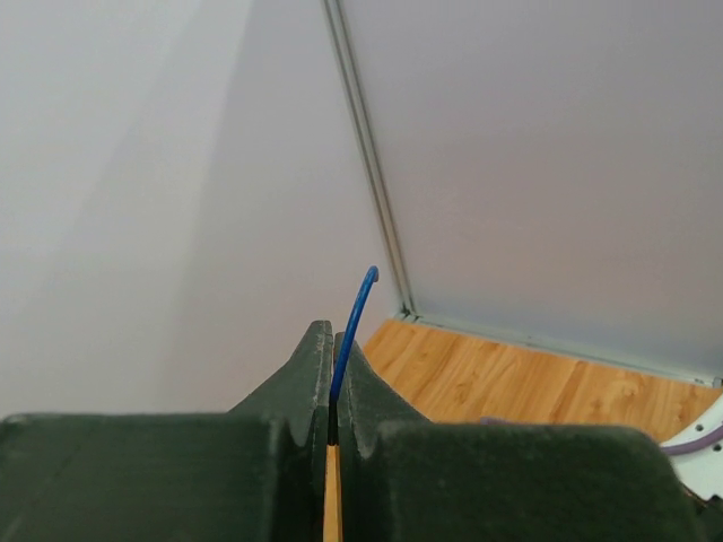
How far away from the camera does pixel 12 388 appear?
22.40 inches

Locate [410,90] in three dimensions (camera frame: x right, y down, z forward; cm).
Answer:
(9.2, -34.0, 93.0)

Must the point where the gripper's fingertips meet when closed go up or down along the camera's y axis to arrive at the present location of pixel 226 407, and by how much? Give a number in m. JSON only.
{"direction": "down", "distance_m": 0.219}

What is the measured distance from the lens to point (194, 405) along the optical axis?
0.788m

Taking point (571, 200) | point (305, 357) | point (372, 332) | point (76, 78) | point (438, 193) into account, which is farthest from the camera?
point (372, 332)

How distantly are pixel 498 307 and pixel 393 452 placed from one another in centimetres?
111.0

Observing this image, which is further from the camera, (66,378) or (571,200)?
(571,200)

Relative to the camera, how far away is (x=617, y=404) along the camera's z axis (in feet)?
2.788

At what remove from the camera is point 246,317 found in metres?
0.853

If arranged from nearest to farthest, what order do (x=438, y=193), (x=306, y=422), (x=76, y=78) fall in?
(x=306, y=422)
(x=76, y=78)
(x=438, y=193)

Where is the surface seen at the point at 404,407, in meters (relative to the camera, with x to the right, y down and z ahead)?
(0.008, 0.024, 0.087)

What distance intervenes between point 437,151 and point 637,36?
373 millimetres

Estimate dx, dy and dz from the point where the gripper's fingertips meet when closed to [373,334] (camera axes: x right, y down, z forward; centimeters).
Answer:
(3.6, 13.3, 102.6)

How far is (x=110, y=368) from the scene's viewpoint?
0.664 metres

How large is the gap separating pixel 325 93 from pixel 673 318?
762 mm

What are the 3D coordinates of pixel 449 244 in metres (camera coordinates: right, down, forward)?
(0.190, -0.058, 1.084)

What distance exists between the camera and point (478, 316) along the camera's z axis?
115.3 cm

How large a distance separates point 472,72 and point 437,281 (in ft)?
1.580

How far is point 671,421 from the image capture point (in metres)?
0.798

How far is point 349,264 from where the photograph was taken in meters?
1.072

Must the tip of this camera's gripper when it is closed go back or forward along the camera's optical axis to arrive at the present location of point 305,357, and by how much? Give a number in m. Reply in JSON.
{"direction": "back", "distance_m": 0.037}

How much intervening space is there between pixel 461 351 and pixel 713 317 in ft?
1.461

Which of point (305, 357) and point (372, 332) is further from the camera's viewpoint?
point (372, 332)

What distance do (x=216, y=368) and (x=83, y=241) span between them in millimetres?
309

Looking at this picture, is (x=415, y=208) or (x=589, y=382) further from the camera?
(x=415, y=208)

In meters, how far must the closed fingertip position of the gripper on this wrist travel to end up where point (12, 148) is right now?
0.577

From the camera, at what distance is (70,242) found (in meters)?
0.602
